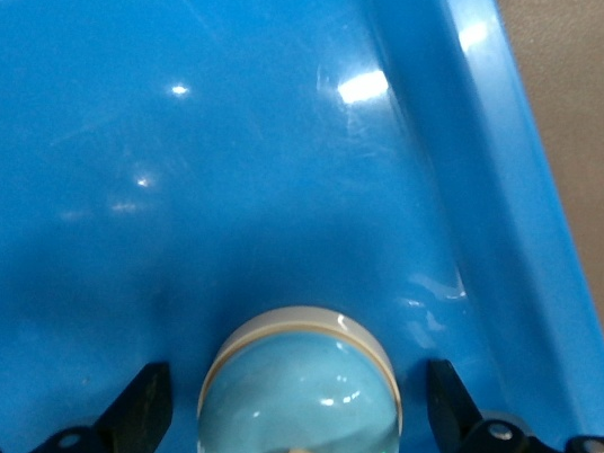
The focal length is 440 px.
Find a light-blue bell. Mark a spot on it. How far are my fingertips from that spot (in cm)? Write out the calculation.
Where the fingertips would meet: pixel (298, 369), depth ≈ 16.4 cm
Light-blue bell: pixel (299, 400), depth ≈ 11.7 cm
Ahead = object depth - fingertip depth = 11.7 - 16.4 = -4.7 cm
Right of the fingertips ≈ 0.3 cm
Down from the fingertips ≈ -0.9 cm
Straight-line distance = √(ahead² + right² + down²) = √((-4.7)² + 0.3² + (-0.9)²) = 4.8 cm
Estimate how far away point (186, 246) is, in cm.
14.3
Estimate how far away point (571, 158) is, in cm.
14.3
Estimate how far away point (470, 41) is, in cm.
10.8
